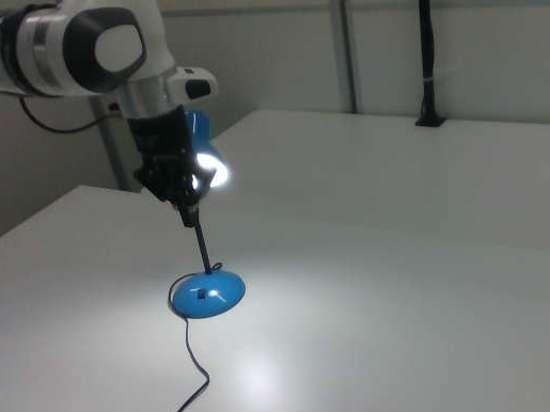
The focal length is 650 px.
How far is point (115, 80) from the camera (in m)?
0.739
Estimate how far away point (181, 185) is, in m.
0.902
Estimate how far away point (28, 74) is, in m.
0.730
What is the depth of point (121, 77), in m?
0.746
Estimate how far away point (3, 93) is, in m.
0.775
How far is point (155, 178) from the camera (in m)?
0.936
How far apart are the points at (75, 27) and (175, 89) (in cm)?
15.5
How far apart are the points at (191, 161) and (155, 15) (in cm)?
19.0
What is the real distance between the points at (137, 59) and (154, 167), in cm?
17.9
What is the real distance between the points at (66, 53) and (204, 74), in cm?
19.8
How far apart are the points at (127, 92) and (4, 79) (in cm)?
13.6
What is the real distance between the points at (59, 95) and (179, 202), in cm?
22.9
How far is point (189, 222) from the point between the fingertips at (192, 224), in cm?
1.6
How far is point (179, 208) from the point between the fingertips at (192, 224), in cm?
3.5
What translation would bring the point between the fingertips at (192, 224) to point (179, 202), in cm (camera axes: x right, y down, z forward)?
-1.2, -3.1, -2.8
